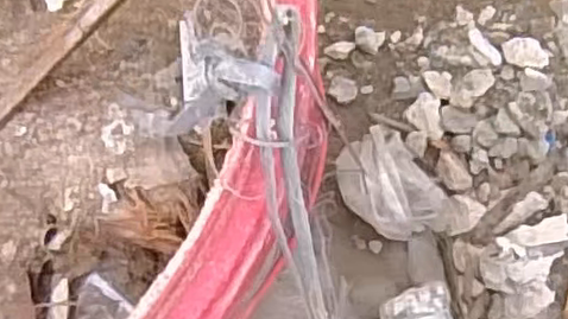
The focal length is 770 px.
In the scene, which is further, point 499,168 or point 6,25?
point 499,168

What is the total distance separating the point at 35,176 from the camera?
1.022 feet

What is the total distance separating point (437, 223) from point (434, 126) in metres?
0.080

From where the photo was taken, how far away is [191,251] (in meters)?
0.196

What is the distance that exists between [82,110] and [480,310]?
1.083 ft

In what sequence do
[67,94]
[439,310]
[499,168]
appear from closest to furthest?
[67,94] < [439,310] < [499,168]

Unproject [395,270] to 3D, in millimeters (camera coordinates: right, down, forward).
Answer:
(80, 81, 552)

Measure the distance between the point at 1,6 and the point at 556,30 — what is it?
0.380 metres

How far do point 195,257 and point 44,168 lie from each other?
131mm

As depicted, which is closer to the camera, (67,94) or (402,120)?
(67,94)

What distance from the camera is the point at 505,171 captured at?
53.2 centimetres

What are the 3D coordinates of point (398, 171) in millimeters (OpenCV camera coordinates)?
(76, 8, 505)

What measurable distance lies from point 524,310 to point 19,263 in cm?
35.1

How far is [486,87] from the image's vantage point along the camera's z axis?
0.541m

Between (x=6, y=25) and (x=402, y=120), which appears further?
(x=402, y=120)

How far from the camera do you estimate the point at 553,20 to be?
0.555 metres

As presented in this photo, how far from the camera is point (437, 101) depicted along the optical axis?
1.845ft

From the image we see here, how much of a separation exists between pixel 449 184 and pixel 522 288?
0.091 metres

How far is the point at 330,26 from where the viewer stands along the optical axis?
0.608 meters

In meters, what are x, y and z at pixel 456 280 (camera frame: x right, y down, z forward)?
(0.123, 0.087, 0.540)

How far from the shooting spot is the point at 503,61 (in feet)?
1.781

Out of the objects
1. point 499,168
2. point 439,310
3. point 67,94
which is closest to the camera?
point 67,94

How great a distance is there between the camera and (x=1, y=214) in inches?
12.58
